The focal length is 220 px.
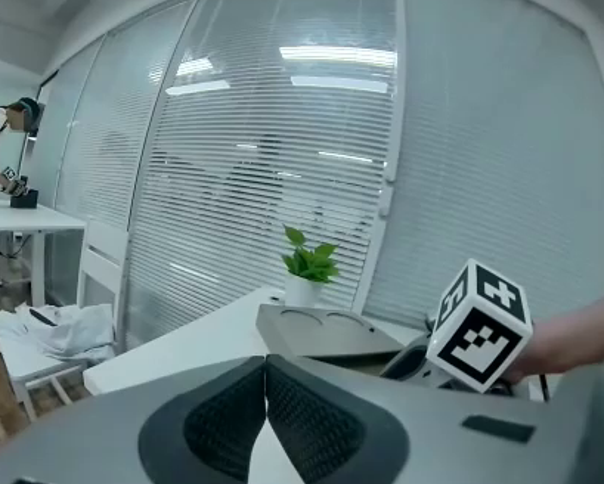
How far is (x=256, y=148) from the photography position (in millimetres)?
778

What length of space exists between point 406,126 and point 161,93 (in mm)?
1103

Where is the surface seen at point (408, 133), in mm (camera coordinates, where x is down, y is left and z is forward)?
(-354, -354, 679)

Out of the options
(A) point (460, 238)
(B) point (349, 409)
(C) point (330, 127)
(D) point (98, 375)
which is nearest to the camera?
(B) point (349, 409)

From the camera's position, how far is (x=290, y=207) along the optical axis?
29.61 inches

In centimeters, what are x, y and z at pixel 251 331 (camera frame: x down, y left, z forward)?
(17.4, 9.5, 40.4)

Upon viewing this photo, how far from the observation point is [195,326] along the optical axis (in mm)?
348

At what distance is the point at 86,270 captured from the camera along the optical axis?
679mm

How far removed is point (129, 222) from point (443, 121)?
4.487ft

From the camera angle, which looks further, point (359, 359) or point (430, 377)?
point (359, 359)

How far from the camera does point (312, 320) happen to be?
42.0 centimetres

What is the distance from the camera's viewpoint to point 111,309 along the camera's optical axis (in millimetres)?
641

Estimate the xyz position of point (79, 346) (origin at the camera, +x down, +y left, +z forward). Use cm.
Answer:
(31.6, 66.4, 42.9)

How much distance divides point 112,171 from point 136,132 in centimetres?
26.3

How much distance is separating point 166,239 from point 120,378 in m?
0.81

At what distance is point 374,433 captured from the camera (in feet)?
0.17

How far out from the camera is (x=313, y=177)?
73.6 centimetres

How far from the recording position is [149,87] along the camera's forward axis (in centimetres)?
88.6

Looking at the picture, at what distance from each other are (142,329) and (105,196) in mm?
772

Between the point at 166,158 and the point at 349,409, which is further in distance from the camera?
the point at 166,158

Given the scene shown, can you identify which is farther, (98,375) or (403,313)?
(403,313)

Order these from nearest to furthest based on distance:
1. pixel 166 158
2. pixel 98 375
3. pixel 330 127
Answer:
pixel 98 375
pixel 330 127
pixel 166 158

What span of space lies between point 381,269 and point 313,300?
0.26 m
